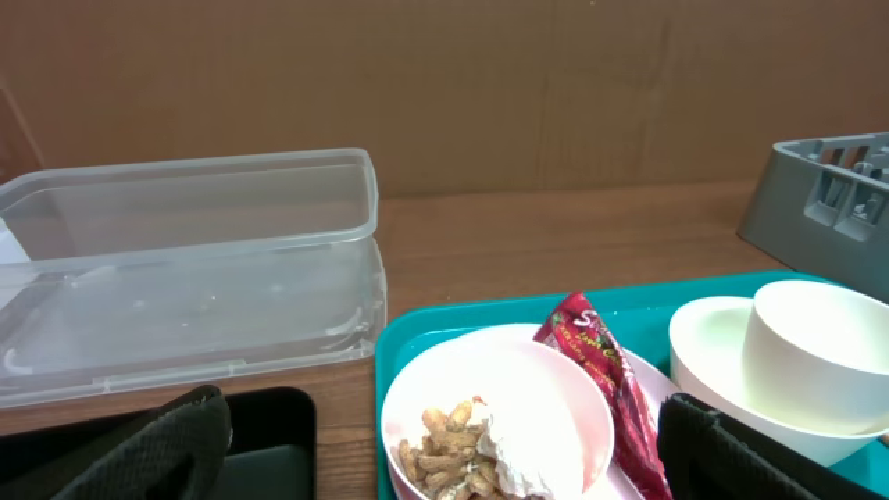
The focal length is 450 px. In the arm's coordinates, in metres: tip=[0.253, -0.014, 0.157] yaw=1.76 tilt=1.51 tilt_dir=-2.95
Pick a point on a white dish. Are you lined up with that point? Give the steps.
White dish: at (709, 324)
Going straight down, the gripper lands: below the image
Gap right in the image: about 0.186 m
Gap up in the image: about 0.186 m
Image right, in the arm's axes = (cos(yaw), sin(yaw)) = (cos(1.76), sin(1.76)) = (-0.188, 0.982)
Image up, in the arm's axes = (-sin(yaw), cos(yaw)) = (-0.982, -0.188)
Move = gap right * image right + gap up * image up = 0.186 * (-0.188, 0.982) + 0.186 * (-0.982, -0.188) = (-0.218, 0.148) m
Goal = tip + move = (0.253, -0.014) + (-0.218, 0.148) = (0.035, 0.134) m
Distance to move = sqrt((-0.218)^2 + 0.148^2) = 0.263 m
Lined up (within 0.02 m)? 0.263 >= 0.02, so no
